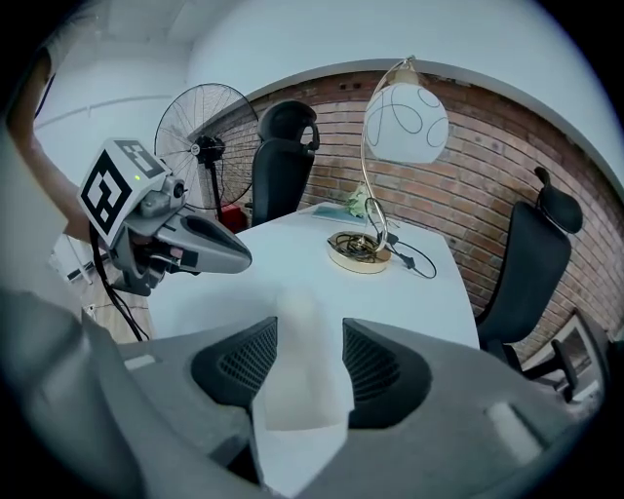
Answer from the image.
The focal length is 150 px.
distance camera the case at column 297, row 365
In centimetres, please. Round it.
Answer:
14cm from the camera.
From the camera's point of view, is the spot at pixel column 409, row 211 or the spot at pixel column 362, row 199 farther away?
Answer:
It's the spot at pixel column 409, row 211.
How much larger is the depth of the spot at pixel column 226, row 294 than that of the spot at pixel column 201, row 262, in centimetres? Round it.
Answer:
The spot at pixel column 226, row 294 is farther by 9cm.
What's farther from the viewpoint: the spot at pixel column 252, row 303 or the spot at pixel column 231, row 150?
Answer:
Probably the spot at pixel column 231, row 150.
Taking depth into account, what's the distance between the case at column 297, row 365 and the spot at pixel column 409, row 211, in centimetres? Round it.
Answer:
Roughly 74cm.
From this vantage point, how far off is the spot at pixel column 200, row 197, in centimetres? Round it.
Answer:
I'd estimate 211cm.
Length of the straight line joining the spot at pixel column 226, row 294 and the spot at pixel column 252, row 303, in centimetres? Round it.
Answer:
Around 5cm, point to point.
